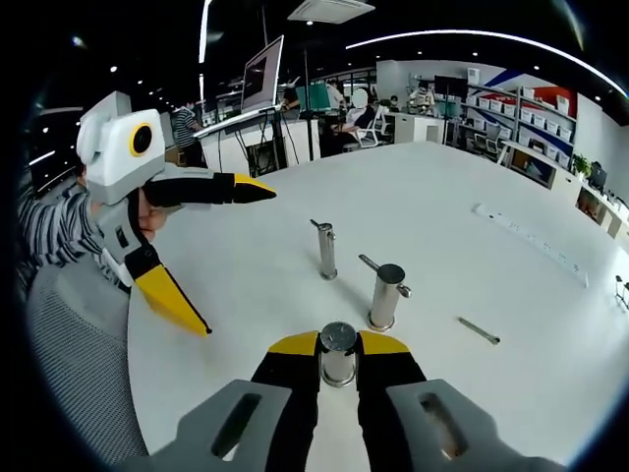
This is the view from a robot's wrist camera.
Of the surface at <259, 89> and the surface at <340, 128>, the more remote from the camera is the surface at <340, 128>.
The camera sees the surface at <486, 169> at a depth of 547 mm.
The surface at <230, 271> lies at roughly 238 mm from the camera.
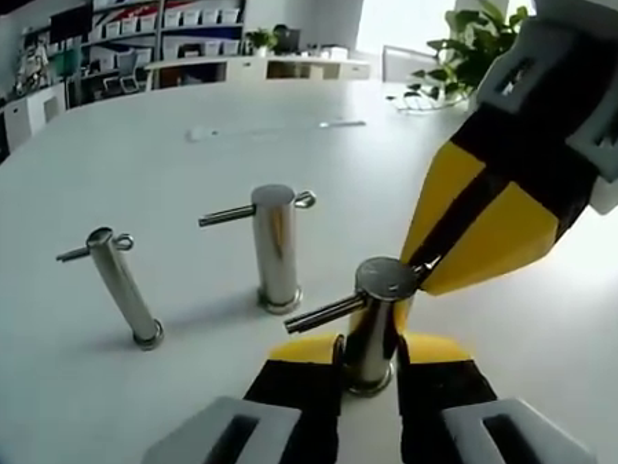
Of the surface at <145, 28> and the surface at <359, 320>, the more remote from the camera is the surface at <145, 28>.
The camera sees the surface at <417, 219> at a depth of 97 mm.
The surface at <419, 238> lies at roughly 95 mm from the camera.
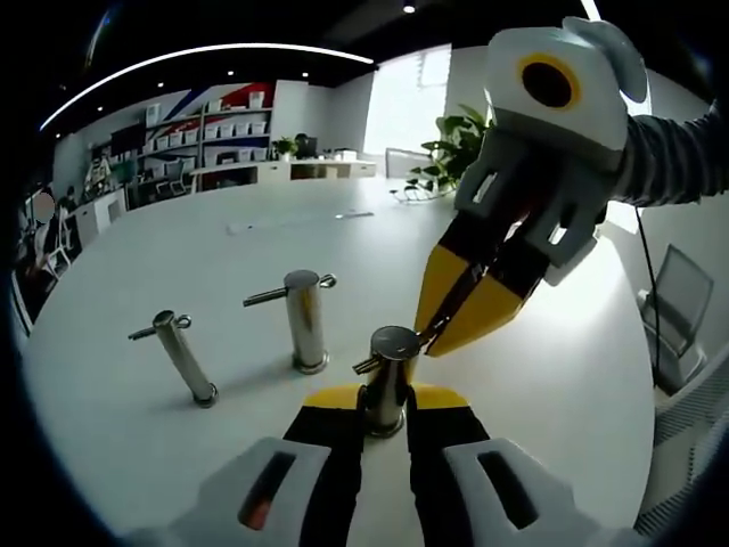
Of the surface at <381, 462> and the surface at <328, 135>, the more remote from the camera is the surface at <328, 135>.
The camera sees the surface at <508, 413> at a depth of 128 mm.
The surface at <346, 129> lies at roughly 4332 mm from the camera.
